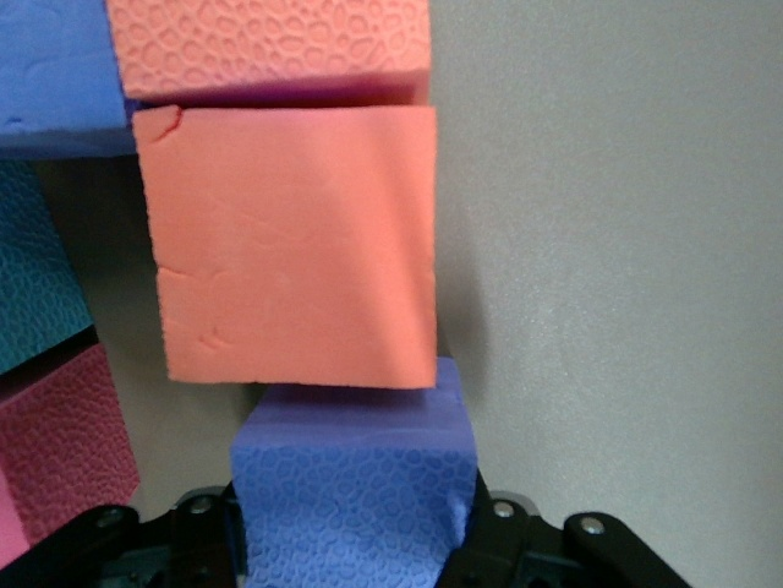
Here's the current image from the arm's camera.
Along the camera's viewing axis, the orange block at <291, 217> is 10 cm out.
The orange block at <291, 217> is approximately 6 cm in width.
